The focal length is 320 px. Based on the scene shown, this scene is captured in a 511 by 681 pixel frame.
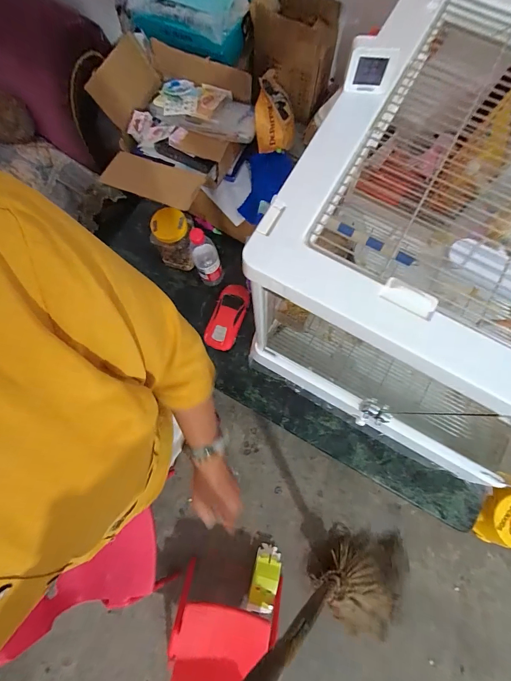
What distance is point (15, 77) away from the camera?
103.6cm

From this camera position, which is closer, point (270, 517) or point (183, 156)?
point (183, 156)

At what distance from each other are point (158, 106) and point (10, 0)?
715mm

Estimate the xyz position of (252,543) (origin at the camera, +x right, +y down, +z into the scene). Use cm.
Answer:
(-1.1, 73.6, 114.6)

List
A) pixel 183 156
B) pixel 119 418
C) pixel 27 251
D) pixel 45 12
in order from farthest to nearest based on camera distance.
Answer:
pixel 45 12, pixel 183 156, pixel 119 418, pixel 27 251

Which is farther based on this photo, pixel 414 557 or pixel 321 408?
pixel 414 557

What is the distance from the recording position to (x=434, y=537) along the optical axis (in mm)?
1177

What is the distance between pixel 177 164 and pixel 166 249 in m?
0.209

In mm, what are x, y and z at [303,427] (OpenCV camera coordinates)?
(124, 224, 815)

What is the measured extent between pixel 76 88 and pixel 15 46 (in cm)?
31.4

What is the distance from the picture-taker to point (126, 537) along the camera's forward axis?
96.5 centimetres

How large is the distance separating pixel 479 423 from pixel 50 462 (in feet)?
2.903

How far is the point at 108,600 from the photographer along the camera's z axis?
3.004ft

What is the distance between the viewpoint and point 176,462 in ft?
4.008

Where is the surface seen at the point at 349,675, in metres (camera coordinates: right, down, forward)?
(0.327, 1.164, 1.087)

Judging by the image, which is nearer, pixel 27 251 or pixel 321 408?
pixel 27 251

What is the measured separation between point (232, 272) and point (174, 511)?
911 millimetres

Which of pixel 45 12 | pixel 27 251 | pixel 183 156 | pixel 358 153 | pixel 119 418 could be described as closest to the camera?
pixel 27 251

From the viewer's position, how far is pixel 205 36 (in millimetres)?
718

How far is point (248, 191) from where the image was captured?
86.5 centimetres

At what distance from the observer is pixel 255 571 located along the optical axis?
1079mm

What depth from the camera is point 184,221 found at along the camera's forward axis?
0.780 meters

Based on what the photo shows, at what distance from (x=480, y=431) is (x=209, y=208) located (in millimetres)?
893
